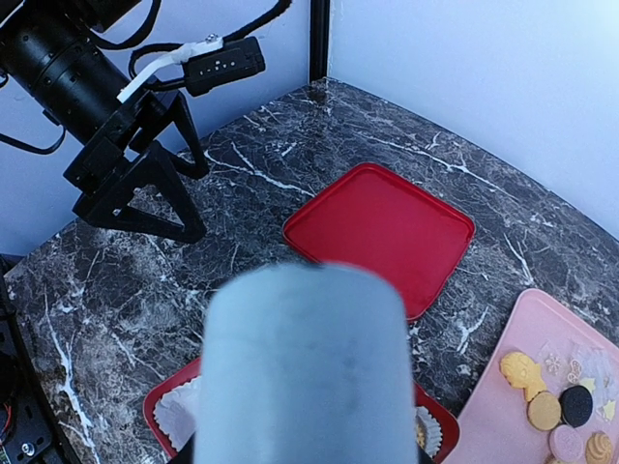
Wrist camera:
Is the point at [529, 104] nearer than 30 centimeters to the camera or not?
No.
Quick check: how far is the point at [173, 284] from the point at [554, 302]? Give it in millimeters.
442
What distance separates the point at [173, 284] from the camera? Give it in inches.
13.5
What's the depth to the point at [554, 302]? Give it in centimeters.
30.8
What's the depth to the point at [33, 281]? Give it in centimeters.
33.3
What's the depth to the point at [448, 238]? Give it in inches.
15.0
